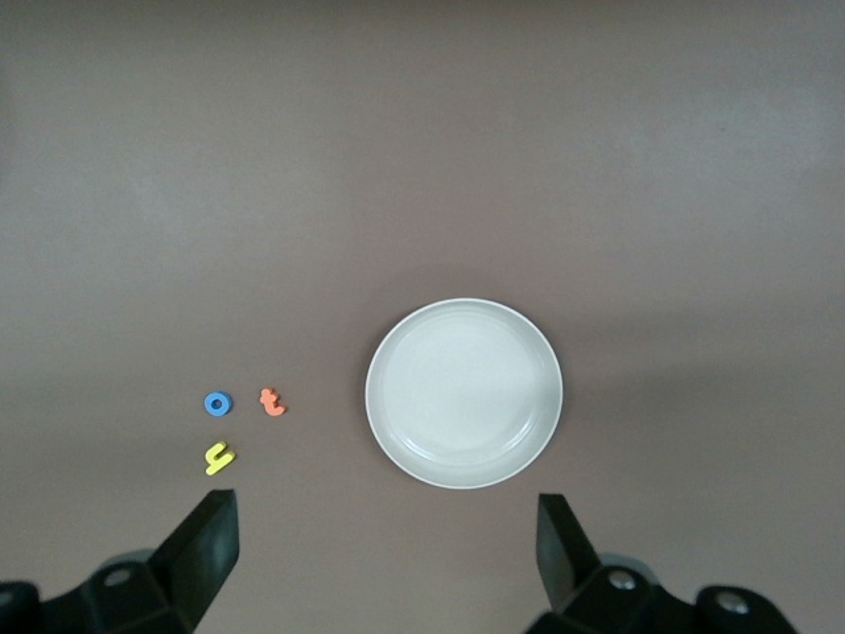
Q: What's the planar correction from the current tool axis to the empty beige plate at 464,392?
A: 54 millimetres right and 59 millimetres down
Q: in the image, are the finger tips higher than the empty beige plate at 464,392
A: no
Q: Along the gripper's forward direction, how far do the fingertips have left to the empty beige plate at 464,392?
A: 362 millimetres
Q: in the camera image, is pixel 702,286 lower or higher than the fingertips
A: higher
